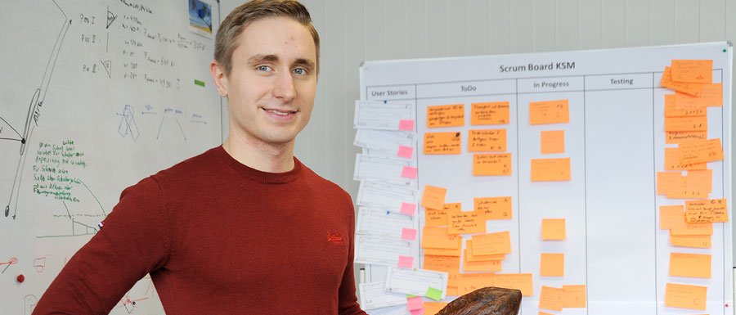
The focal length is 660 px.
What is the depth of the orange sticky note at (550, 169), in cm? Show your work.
Edge pixels: (530, 171), (571, 169)
Physical span ≈ 16.4 cm
Span in the image = √((571 - 530)² + (171 - 169)²) = 41 px
Distance from the camera = focal length · physical span / span in the image = 660 · 16.4 / 41 = 264.0 cm
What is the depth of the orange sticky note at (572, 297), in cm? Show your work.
Edge pixels: (563, 294), (586, 294)
Physical span ≈ 9.0 cm
Span in the image = 586 - 563 = 23 px
Distance from the camera = focal length · physical span / span in the image = 660 · 9.0 / 23 = 258.3 cm
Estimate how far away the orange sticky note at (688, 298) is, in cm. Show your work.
Edge pixels: (665, 295), (706, 298)
Physical span ≈ 16.1 cm
Span in the image = √((706 - 665)² + (298 - 295)²) = 41 px
Distance from the camera = focal length · physical span / span in the image = 660 · 16.1 / 41 = 259.2 cm
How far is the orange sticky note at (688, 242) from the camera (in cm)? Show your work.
Edge pixels: (669, 241), (711, 241)
Physical span ≈ 16.3 cm
Span in the image = 711 - 669 = 42 px
Distance from the camera = focal length · physical span / span in the image = 660 · 16.3 / 42 = 256.1 cm
